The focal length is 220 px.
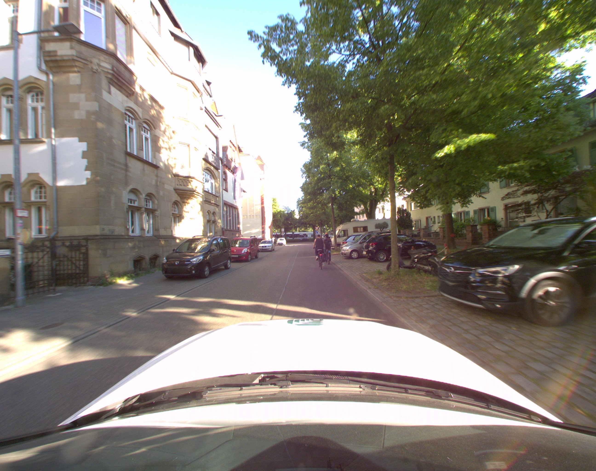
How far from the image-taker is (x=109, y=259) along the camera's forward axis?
8.49 metres

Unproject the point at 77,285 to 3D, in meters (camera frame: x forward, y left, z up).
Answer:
(8.13, 8.19, -1.84)

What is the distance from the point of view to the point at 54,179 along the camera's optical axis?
27.3 ft

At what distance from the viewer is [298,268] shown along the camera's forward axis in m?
11.4

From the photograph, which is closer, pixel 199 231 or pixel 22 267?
pixel 22 267

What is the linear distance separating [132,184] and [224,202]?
1221 centimetres

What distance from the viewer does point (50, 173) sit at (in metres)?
8.30

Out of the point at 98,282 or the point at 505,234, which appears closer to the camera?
the point at 505,234

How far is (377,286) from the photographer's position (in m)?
6.53

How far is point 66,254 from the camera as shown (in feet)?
26.7

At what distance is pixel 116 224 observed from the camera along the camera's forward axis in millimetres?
8974

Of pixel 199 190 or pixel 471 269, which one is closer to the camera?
pixel 471 269

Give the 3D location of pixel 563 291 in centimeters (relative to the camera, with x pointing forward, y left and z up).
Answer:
(337, -396, -85)

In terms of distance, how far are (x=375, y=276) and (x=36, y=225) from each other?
12989mm

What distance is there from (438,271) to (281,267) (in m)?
8.36

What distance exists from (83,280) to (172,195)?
20.3ft

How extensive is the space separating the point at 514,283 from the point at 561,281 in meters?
0.79

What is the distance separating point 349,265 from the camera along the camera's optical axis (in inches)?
466

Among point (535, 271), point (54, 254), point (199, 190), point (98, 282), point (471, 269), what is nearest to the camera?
point (535, 271)

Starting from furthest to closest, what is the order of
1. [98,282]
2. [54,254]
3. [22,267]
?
[98,282]
[54,254]
[22,267]

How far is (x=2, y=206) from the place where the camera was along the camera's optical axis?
844 centimetres

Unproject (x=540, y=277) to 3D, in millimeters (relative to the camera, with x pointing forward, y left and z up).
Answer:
(3643, -3884, -704)

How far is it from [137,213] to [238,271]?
212 inches
